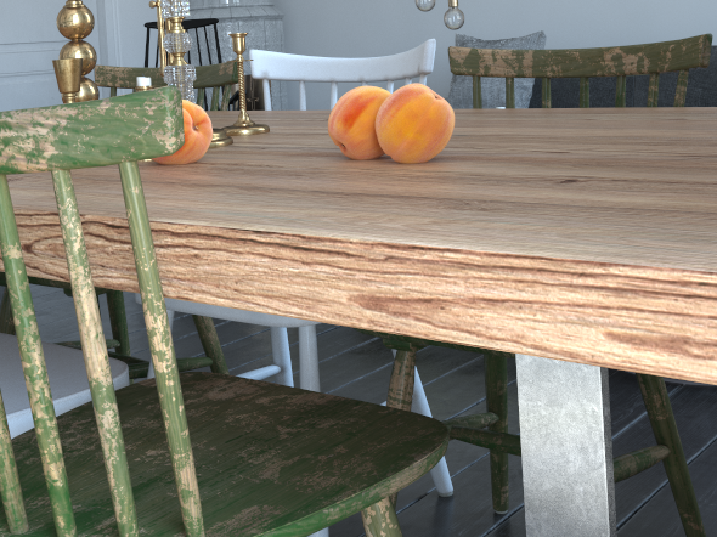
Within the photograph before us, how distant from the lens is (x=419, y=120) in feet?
3.73

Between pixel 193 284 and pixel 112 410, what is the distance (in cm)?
13

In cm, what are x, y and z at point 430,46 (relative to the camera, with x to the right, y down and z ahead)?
(13, -39, 189)

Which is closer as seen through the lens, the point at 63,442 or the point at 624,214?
the point at 624,214

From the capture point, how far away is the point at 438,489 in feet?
6.85

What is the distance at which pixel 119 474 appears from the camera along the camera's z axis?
0.91m

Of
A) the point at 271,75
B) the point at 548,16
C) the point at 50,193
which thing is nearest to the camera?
the point at 50,193

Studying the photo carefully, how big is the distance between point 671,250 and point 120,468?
19.3 inches

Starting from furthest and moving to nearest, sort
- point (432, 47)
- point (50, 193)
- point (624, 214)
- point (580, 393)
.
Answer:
point (432, 47) > point (50, 193) > point (580, 393) > point (624, 214)

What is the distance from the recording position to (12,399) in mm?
1337

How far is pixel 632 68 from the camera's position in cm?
172

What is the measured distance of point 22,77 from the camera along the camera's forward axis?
19.8 ft

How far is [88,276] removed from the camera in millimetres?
845

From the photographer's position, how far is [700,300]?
597 mm

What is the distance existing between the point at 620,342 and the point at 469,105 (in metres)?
4.79

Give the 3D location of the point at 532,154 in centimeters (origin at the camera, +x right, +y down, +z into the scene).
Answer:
(19, -13, 119)

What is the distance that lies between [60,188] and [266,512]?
356 mm

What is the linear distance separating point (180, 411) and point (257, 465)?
8.8 inches

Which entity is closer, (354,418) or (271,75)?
(354,418)

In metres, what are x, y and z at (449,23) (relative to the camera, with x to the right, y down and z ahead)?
(0.32, -0.85, 3.69)

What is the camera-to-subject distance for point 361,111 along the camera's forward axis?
1201 millimetres

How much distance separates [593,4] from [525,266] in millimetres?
5227

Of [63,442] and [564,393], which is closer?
[564,393]
